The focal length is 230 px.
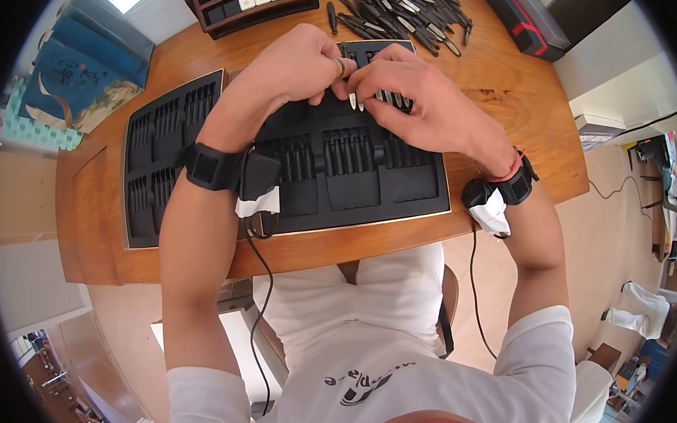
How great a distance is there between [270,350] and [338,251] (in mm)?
441

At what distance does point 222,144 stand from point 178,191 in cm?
6.8

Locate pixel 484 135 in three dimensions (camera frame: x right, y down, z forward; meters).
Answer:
(0.140, -0.072, 0.183)

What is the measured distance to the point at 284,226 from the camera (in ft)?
0.843

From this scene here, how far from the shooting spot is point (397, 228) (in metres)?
0.276

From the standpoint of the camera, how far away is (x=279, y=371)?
1.644 feet

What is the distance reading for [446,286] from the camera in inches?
20.65

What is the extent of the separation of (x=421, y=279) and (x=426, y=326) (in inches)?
4.42

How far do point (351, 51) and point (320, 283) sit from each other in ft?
1.411

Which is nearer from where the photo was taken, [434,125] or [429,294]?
[434,125]

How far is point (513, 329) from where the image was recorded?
0.198 m

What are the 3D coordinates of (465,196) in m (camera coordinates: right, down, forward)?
(0.140, -0.016, 0.230)

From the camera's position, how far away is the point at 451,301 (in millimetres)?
521

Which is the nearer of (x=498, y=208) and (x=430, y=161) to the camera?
(x=498, y=208)

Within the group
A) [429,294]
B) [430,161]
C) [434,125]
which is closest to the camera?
[434,125]

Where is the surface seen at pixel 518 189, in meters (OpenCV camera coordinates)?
(0.196, -0.023, 0.198)

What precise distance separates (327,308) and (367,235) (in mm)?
241

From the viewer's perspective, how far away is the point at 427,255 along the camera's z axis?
481 millimetres

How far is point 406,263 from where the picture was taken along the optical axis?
1.543ft

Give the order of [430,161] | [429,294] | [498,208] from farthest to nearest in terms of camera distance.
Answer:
[429,294]
[430,161]
[498,208]

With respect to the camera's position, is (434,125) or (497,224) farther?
(497,224)

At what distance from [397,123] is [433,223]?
13.8cm

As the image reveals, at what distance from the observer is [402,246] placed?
0.279 meters
